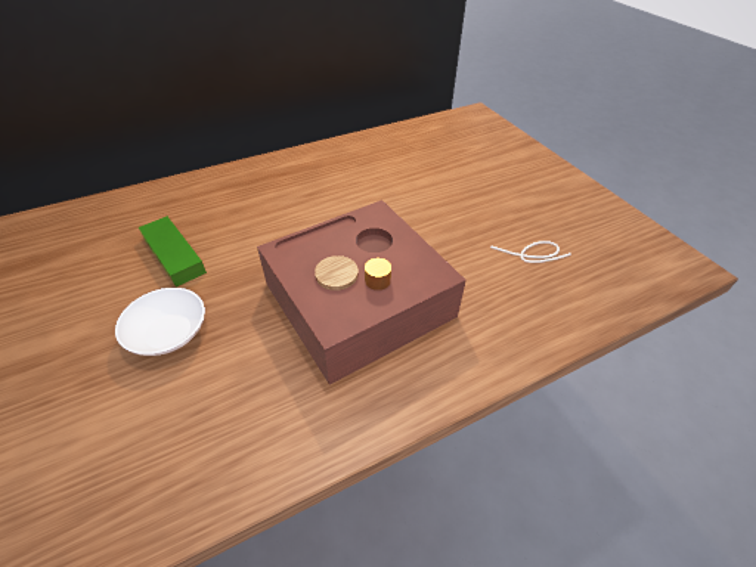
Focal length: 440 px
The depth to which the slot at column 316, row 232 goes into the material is 0.5 cm.
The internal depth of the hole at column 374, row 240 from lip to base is 1.1 cm.
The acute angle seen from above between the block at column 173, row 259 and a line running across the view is 51 degrees.
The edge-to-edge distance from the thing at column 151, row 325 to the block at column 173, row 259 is 2.7 cm.
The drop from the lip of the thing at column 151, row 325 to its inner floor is 2.3 cm.
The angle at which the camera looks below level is 47 degrees.
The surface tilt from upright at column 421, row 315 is 0 degrees.
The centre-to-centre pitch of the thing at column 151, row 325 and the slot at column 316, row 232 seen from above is 20.2 cm.
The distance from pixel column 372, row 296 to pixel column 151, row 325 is 27.2 cm.
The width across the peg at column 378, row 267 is 2.9 cm.
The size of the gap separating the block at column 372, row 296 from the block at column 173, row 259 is 8.6 cm.
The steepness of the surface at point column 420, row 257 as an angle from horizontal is 0 degrees.
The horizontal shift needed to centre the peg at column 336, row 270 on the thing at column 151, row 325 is 20.4 cm.
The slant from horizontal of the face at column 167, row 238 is 0 degrees.
